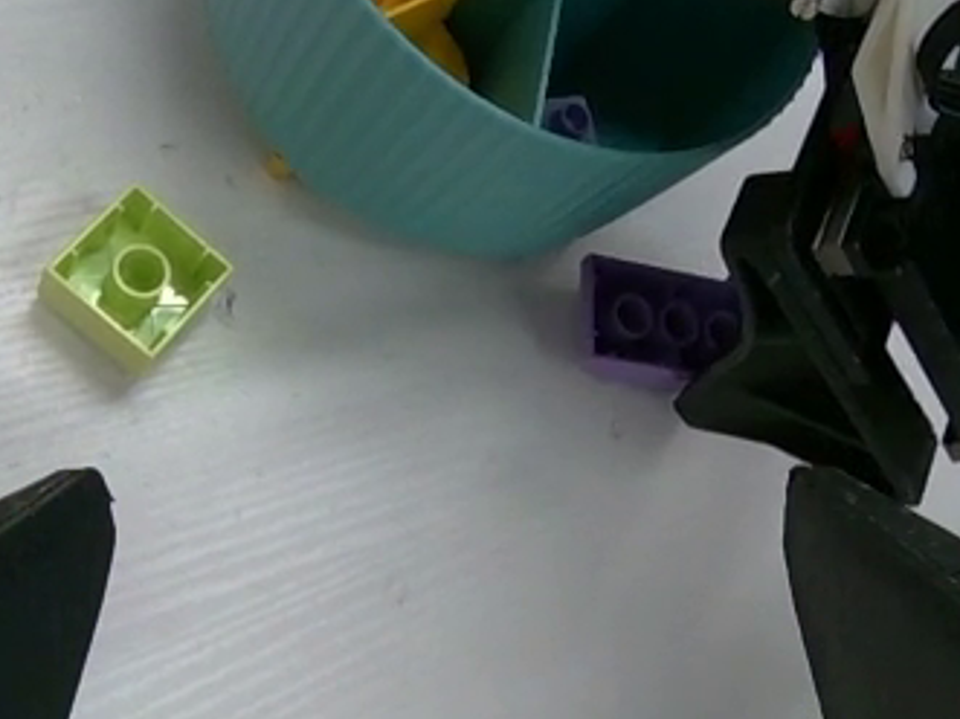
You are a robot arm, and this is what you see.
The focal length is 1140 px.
Dragging the round teal dish near (627, 4) to the right in the image: toward the centre or away from the centre?
A) away from the centre
B) toward the centre
=> A
Suppose the purple brick near (659, 326) gets flicked horizontally so it crosses the whole picture before leaving. Does it go left or right?
A) left
B) right
=> A
